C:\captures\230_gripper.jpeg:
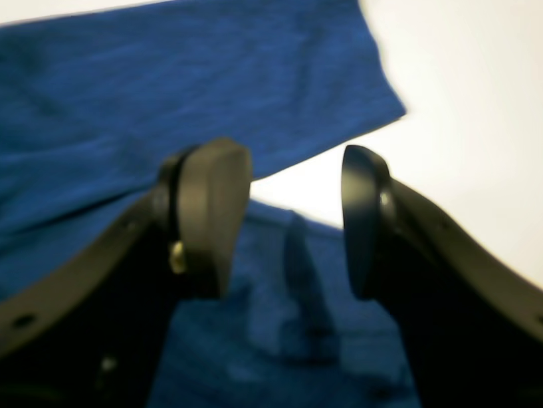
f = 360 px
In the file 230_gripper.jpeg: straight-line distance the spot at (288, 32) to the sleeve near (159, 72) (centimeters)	7.4
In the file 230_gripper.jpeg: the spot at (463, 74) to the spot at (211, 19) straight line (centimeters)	14.9
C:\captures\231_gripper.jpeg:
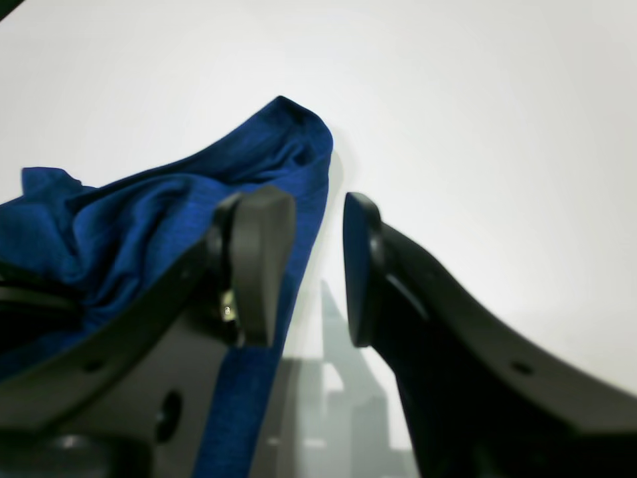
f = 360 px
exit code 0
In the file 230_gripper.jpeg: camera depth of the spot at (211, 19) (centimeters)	20.0
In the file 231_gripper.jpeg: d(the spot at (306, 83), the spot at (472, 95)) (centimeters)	10.8
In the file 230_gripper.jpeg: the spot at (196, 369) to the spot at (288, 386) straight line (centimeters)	4.8
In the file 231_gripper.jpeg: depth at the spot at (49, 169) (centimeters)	25.0
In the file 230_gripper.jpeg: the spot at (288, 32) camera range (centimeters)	20.1
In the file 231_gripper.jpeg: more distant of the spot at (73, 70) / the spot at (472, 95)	spot at (73, 70)
